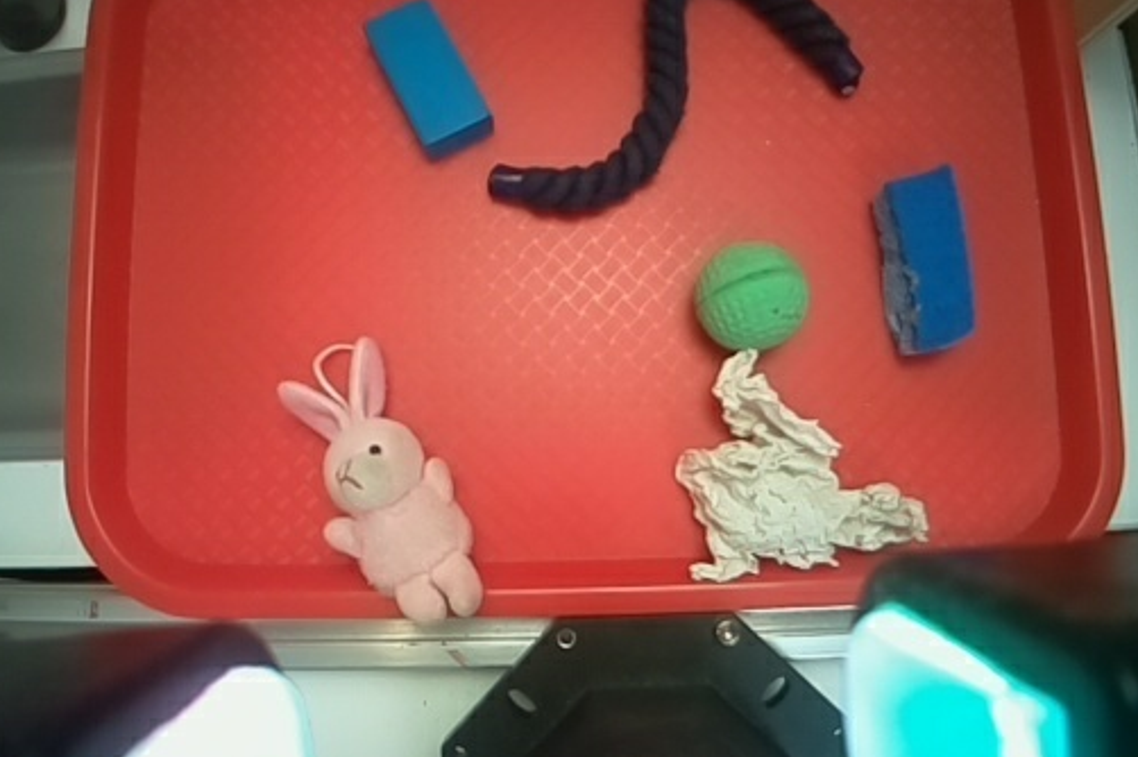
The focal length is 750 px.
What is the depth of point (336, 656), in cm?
27.9
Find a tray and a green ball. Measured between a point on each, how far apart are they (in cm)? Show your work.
Tray: pixel (236, 302), depth ~ 28.6 cm
Green ball: pixel (753, 295), depth ~ 26.0 cm
Offset across the image ~ 19.3 cm
Depth offset = 28.6 - 26.0 = 2.6 cm
Distance = sqrt(offset across the image**2 + depth offset**2) = sqrt(19.3**2 + 2.6**2) = 19.5 cm
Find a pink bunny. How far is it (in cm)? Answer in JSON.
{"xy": [384, 483], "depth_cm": 25.0}
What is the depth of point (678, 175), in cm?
29.2
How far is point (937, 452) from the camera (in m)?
0.28
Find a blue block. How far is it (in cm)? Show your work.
Location: (429, 75)
Opposite edges: (396, 94), (462, 59)
Span in the image = sqrt((462 - 396)**2 + (94 - 59)**2) = 75 px
Physical span ~ 2.9 cm
Distance from the camera = focal length * physical span / span in the image = 750 * 2.9 / 75 = 29.0 cm
